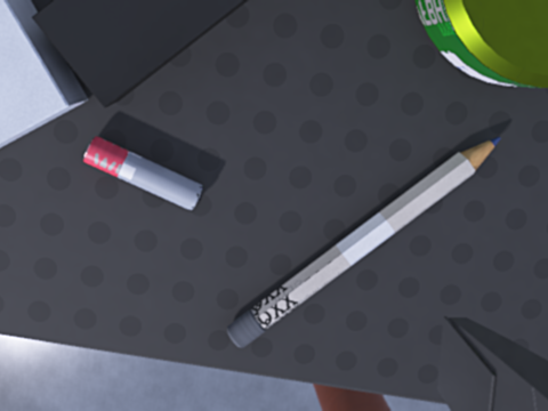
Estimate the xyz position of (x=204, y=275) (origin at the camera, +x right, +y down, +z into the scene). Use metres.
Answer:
(-0.028, 0.028, 0.254)

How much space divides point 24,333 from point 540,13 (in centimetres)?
22.2

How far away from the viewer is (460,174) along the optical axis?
24.6 cm

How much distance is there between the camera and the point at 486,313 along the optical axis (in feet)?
0.891

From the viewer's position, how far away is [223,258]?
25.3 centimetres

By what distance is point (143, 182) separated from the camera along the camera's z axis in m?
0.233

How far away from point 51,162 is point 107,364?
96.2 centimetres

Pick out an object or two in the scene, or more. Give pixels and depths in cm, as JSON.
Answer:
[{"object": "battery", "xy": [143, 172], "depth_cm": 23.2}, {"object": "pencil", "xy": [357, 243], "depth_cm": 24.8}]

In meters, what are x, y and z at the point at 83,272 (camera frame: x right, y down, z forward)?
(-0.075, 0.026, 0.248)

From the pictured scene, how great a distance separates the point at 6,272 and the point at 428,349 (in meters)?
0.176

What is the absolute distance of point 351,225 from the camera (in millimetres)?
256

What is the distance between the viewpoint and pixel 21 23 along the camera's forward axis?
0.193 metres

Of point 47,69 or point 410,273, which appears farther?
point 410,273

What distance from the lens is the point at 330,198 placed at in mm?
253

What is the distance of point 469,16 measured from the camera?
0.208m

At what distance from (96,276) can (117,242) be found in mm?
16
